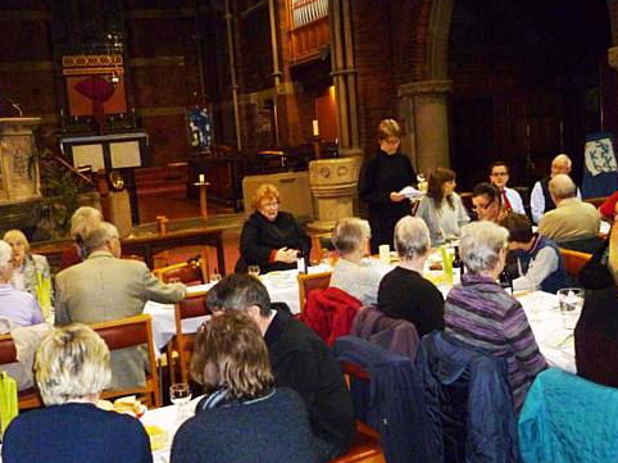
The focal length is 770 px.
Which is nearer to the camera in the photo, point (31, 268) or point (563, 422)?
point (563, 422)

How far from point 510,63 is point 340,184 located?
471 centimetres

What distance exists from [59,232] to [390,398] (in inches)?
346

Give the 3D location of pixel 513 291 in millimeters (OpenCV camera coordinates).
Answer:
(1174, 346, 4407)

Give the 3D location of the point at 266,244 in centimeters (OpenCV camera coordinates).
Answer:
(-33, 10, 598)

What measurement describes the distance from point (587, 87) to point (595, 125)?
0.68 meters

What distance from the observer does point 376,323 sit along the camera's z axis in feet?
11.2

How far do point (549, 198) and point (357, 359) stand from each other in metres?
5.07

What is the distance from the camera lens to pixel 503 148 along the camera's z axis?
13656 mm

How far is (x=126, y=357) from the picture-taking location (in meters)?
4.20

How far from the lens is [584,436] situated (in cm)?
240

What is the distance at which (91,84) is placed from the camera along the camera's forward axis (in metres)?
18.7

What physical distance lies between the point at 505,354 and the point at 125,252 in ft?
18.5

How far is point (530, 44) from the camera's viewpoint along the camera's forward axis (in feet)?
44.6

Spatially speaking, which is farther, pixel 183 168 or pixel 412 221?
pixel 183 168

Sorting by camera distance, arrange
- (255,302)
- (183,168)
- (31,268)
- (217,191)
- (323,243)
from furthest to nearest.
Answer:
(183,168)
(217,191)
(323,243)
(31,268)
(255,302)

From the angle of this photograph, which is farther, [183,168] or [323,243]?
[183,168]

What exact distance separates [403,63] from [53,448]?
34.1 ft

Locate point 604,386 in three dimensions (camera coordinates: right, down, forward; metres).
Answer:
(0.91, 0.48, 2.36)

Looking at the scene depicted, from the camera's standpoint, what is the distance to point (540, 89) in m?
13.8

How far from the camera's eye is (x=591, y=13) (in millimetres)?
12745

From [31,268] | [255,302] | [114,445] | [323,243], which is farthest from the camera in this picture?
[323,243]

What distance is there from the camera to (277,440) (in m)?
2.13
